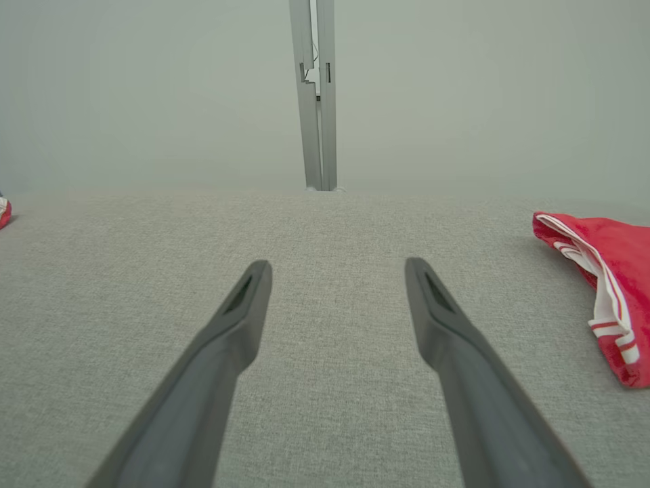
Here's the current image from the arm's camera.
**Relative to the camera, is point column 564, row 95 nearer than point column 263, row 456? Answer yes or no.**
no

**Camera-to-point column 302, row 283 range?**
approximately 296 mm

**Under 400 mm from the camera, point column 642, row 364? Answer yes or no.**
yes

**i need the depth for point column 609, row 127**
approximately 618 mm

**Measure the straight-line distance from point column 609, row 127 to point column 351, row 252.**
approximately 635 mm

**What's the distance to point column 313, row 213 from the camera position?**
approximately 408 mm

